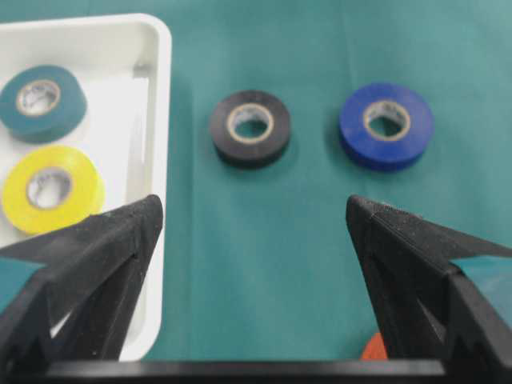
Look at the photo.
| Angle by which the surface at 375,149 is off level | 1 degree |
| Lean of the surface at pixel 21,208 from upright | 87 degrees |
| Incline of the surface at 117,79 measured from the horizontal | 1 degree |
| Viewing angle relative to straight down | 25 degrees |
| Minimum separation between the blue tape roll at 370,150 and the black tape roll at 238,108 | 1.6in |
